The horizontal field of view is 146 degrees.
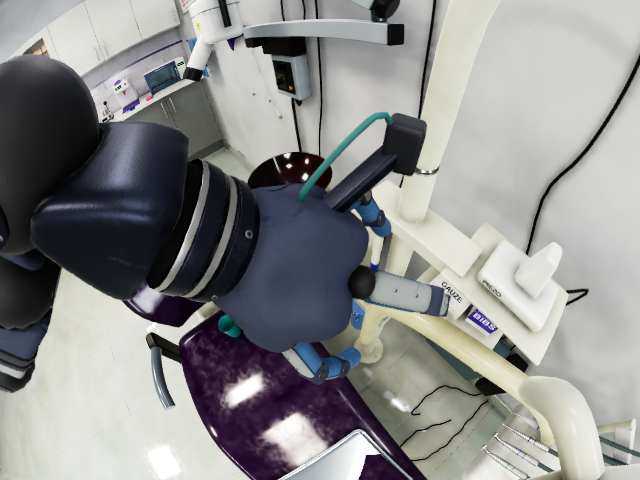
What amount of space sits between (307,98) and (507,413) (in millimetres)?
1782

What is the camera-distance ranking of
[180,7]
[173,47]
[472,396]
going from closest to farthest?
1. [472,396]
2. [180,7]
3. [173,47]

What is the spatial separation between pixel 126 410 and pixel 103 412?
0.871ft

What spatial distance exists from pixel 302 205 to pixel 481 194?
59.7 cm

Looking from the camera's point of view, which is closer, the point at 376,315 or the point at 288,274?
the point at 288,274

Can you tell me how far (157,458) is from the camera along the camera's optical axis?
0.85m

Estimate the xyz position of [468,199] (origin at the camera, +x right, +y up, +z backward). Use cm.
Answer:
(39.1, 10.7, -57.8)

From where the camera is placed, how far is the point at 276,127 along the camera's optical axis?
1298 millimetres

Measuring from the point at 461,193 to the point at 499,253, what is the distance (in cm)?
33.5

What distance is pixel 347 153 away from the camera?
0.92 m

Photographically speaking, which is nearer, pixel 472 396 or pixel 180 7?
pixel 472 396

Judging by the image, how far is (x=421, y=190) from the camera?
323mm

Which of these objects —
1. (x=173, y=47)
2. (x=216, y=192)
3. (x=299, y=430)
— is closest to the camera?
(x=216, y=192)

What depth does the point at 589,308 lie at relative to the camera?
34.8 cm

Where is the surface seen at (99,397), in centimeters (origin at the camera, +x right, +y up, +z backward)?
(-156.4, -111.7, -103.9)

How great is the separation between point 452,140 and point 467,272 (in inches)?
14.37

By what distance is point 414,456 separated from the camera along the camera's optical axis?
840 mm

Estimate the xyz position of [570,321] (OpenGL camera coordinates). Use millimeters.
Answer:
(678, -221, -413)

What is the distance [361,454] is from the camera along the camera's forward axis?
0.58 m

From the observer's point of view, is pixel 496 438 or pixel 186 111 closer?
pixel 496 438

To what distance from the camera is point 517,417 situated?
1.387 ft

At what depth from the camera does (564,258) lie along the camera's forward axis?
15.23 inches

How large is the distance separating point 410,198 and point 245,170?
217.6 centimetres
